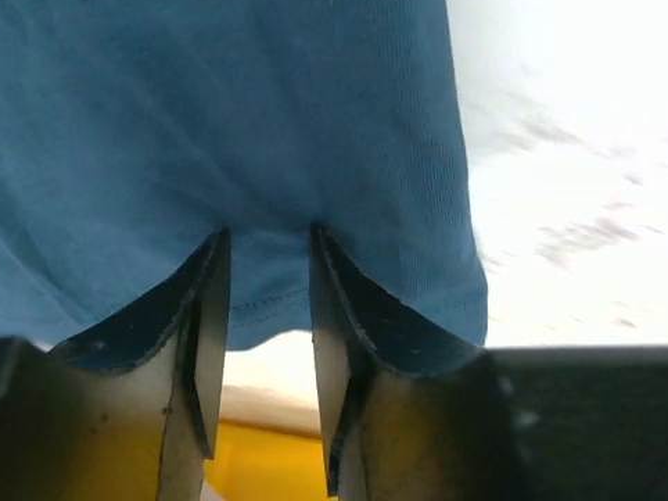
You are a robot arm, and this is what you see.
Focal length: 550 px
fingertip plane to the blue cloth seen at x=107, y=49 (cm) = 1.3
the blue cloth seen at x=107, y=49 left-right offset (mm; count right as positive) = -34
